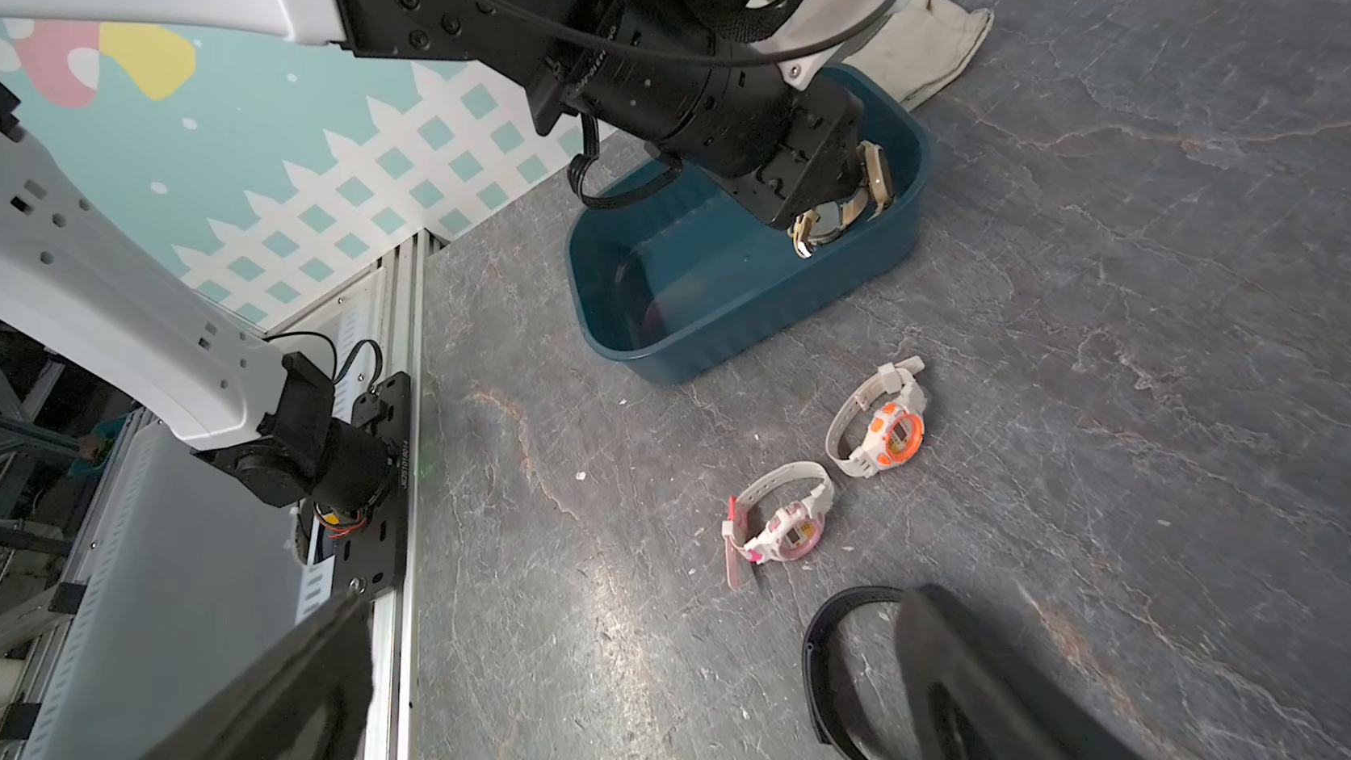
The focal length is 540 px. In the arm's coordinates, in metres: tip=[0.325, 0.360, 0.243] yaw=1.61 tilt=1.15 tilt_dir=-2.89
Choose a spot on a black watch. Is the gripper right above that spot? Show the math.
Black watch: pixel (841, 678)
Spot straight below the gripper: (835, 712)
Gap right in the picture: about 0.005 m
Gap up in the picture: about 0.014 m
Picture right, in the arm's axes = (cos(yaw), sin(yaw)) = (cos(1.61), sin(1.61)) = (-0.039, 0.999)
Picture up, in the arm's axes = (-sin(yaw), cos(yaw)) = (-0.999, -0.039)
Move = gap right * picture right + gap up * picture up = 0.005 * (-0.039, 0.999) + 0.014 * (-0.999, -0.039) = (-0.014, 0.004) m
Target = tip + move = (0.325, 0.360) + (-0.014, 0.004) = (0.311, 0.364) m
Length of the move = sqrt((-0.014)^2 + 0.004^2) = 0.015 m
Lined up (within 0.02 m)? 0.015 < 0.02, so yes
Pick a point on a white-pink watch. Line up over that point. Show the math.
White-pink watch: pixel (782, 526)
Spot straight below the gripper: (835, 712)
Gap right in the picture: about -0.008 m
Gap up in the picture: about 0.075 m
Picture right, in the arm's axes = (cos(yaw), sin(yaw)) = (cos(1.61), sin(1.61)) = (-0.039, 0.999)
Picture up, in the arm's axes = (-sin(yaw), cos(yaw)) = (-0.999, -0.039)
Move = gap right * picture right + gap up * picture up = -0.008 * (-0.039, 0.999) + 0.075 * (-0.999, -0.039) = (-0.075, -0.011) m
Target = tip + move = (0.325, 0.360) + (-0.075, -0.011) = (0.250, 0.349) m
Length of the move = sqrt((-0.075)^2 + (-0.011)^2) = 0.076 m
Lined up already (within 0.02 m)? 0.076 >= 0.02, so no
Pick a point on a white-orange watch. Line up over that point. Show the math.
White-orange watch: pixel (878, 434)
Spot straight below the gripper: (835, 712)
Gap right in the picture: about 0.048 m
Gap up in the picture: about 0.112 m
Picture right, in the arm's axes = (cos(yaw), sin(yaw)) = (cos(1.61), sin(1.61)) = (-0.039, 0.999)
Picture up, in the arm's axes = (-sin(yaw), cos(yaw)) = (-0.999, -0.039)
Move = gap right * picture right + gap up * picture up = 0.048 * (-0.039, 0.999) + 0.112 * (-0.999, -0.039) = (-0.114, 0.044) m
Target = tip + move = (0.325, 0.360) + (-0.114, 0.044) = (0.211, 0.404) m
Length of the move = sqrt((-0.114)^2 + 0.044^2) = 0.122 m
Lined up already (within 0.02 m)? 0.122 >= 0.02, so no
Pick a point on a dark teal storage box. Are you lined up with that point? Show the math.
Dark teal storage box: pixel (748, 325)
Spot straight below the gripper: (835, 712)
Gap right in the picture: about -0.009 m
Gap up in the picture: about 0.194 m
Picture right, in the arm's axes = (cos(yaw), sin(yaw)) = (cos(1.61), sin(1.61)) = (-0.039, 0.999)
Picture up, in the arm's axes = (-sin(yaw), cos(yaw)) = (-0.999, -0.039)
Move = gap right * picture right + gap up * picture up = -0.009 * (-0.039, 0.999) + 0.194 * (-0.999, -0.039) = (-0.193, -0.017) m
Target = tip + move = (0.325, 0.360) + (-0.193, -0.017) = (0.132, 0.343) m
Length of the move = sqrt((-0.193)^2 + (-0.017)^2) = 0.194 m
Lined up (within 0.02 m)? 0.194 >= 0.02, so no
